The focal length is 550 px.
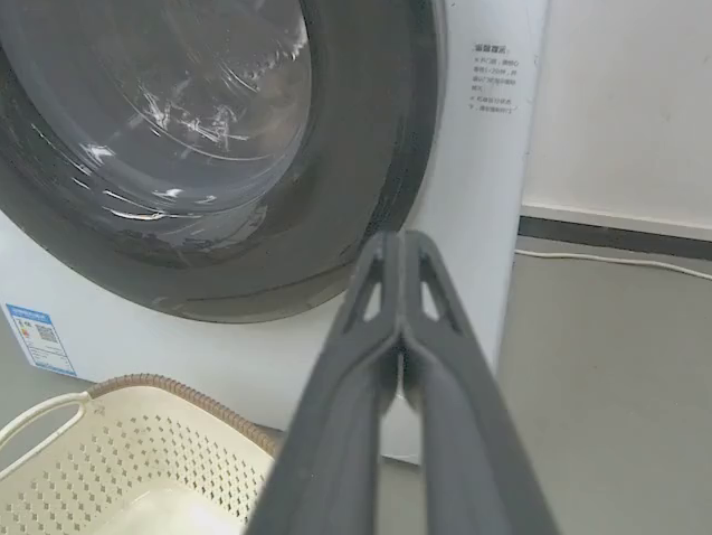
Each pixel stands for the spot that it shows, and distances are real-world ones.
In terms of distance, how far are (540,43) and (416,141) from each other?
0.330ft

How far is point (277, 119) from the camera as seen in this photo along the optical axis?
1.537 feet

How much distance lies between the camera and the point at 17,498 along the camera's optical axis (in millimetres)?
537

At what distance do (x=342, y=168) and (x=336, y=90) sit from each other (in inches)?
2.19

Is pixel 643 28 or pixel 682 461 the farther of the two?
pixel 643 28

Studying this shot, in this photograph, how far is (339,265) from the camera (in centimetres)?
43.3

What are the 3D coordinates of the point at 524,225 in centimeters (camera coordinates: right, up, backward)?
(31.5, 7.9, -100.0)

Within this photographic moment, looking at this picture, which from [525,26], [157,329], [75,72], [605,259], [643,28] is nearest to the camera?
[525,26]

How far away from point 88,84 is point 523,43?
0.41 metres

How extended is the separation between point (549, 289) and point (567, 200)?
172mm

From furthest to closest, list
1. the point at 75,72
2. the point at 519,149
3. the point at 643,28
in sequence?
1. the point at 643,28
2. the point at 75,72
3. the point at 519,149

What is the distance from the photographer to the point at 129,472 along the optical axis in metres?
0.63

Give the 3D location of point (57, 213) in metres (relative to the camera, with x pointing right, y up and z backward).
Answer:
(-0.283, 0.052, -0.528)

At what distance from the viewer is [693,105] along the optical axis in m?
0.80

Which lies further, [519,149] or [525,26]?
[519,149]

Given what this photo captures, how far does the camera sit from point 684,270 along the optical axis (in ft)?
3.02

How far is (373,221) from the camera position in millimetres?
396

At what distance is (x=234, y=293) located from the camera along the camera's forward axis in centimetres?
49.3

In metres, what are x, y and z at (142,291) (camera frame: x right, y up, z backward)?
(-0.203, -0.022, -0.537)

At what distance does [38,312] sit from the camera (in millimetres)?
693

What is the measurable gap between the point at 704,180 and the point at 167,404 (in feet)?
2.84

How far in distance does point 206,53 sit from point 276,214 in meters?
0.16

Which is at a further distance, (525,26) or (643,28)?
(643,28)
